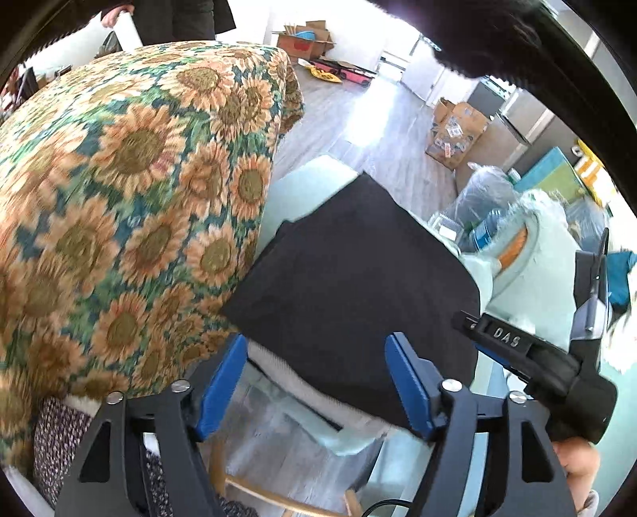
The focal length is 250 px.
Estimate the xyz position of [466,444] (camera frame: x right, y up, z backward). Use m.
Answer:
(0.042, -0.049, -0.046)

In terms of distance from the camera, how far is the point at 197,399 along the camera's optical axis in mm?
68

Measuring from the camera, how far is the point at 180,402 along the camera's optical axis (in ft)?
0.211

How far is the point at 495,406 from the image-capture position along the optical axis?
0.063 metres

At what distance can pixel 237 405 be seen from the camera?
76.5cm

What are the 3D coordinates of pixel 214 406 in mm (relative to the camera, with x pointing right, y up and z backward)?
(-37, -49, -73)

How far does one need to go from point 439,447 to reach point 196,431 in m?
0.072

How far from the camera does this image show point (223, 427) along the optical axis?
712mm

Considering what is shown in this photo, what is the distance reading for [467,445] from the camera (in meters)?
0.045

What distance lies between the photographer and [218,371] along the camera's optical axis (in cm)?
8.5

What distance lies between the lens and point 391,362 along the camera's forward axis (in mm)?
111

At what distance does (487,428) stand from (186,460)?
97 millimetres

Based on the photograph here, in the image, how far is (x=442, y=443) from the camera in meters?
0.049

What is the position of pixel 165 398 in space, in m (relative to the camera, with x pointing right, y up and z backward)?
(-0.052, -0.044, -0.064)
